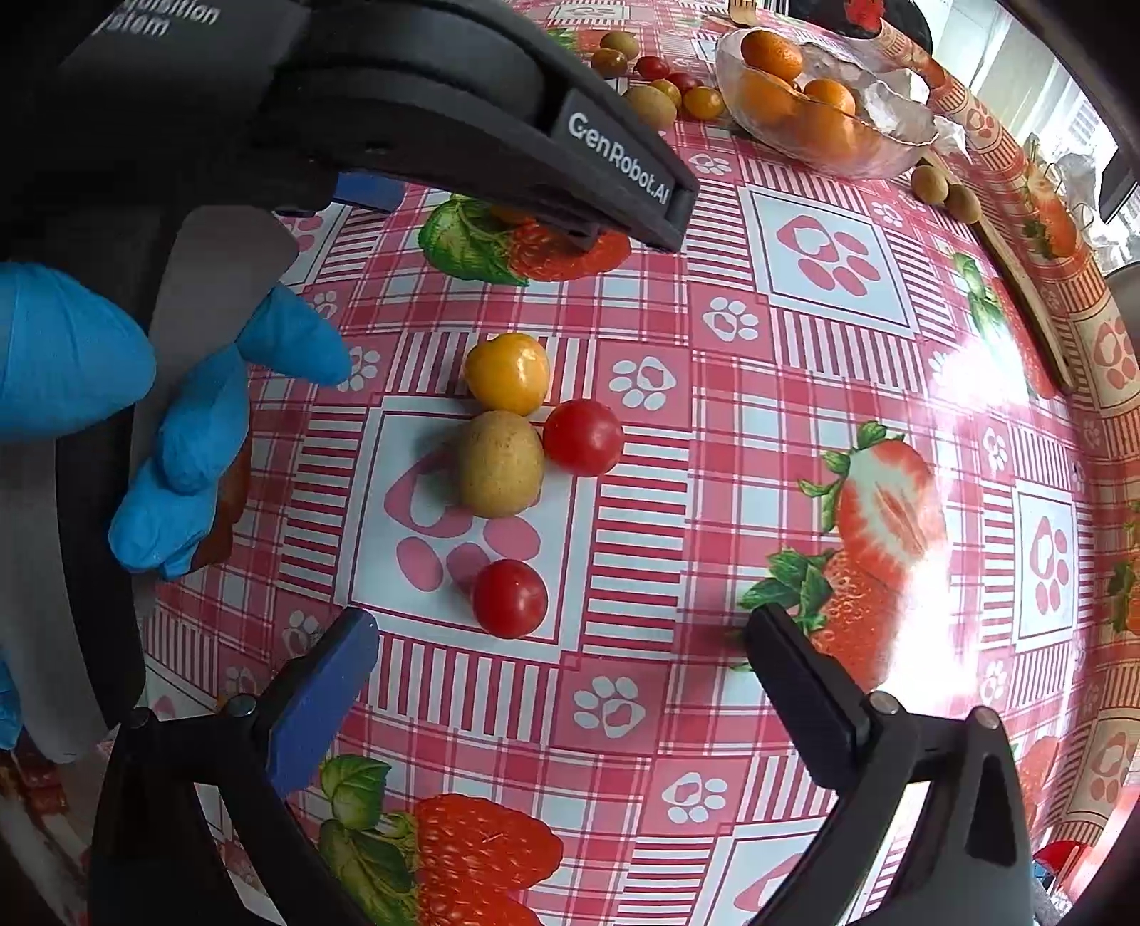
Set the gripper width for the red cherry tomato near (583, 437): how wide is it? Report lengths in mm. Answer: 21 mm
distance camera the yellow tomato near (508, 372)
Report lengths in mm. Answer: 112 mm
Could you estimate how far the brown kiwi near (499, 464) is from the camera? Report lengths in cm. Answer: 10.1 cm
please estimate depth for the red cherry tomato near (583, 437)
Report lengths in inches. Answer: 4.2 in
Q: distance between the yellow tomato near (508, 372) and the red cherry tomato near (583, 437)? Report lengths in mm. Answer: 27 mm
